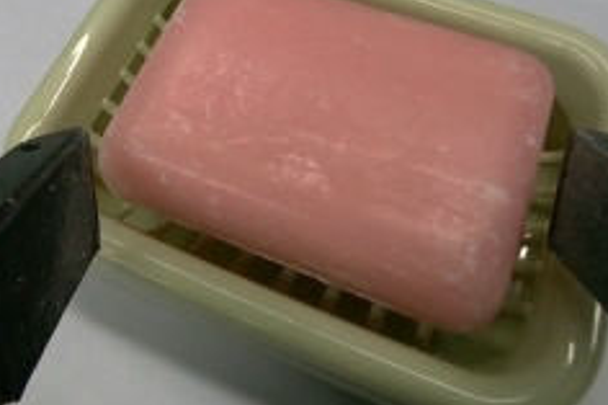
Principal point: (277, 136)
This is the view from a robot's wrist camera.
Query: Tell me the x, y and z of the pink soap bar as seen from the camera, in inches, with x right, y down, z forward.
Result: (0.4, 0.0, 3.9)
